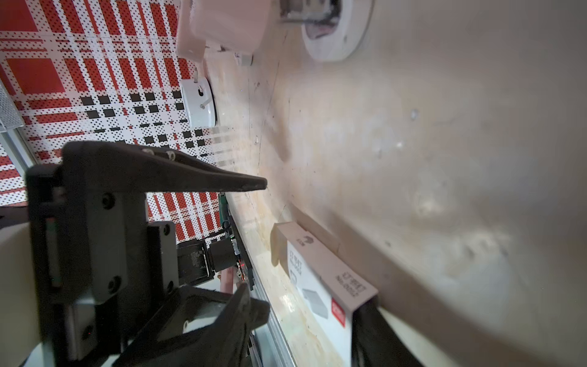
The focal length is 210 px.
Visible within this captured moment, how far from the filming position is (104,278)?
96 millimetres

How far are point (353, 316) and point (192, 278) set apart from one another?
0.414 metres

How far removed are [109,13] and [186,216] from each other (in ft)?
1.818

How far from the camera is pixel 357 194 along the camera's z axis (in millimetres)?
80

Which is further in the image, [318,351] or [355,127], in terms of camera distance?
[318,351]

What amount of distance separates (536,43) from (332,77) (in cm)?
5.3

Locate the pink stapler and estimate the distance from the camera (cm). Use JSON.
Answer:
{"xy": [222, 28], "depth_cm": 4.9}

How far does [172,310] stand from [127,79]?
646mm

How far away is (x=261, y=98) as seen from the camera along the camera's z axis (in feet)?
0.499

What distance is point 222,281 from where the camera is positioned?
497mm

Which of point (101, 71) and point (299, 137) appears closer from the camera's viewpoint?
point (299, 137)

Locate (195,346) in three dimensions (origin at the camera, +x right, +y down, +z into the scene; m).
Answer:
(-0.031, 0.047, 0.062)

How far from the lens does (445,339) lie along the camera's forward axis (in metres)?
0.059

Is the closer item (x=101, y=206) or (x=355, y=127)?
(x=355, y=127)

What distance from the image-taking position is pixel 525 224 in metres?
0.039

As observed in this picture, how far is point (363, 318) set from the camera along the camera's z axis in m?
0.072

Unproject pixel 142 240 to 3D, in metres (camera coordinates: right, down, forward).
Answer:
(-0.103, 0.038, 0.136)

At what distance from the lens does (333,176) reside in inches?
3.57
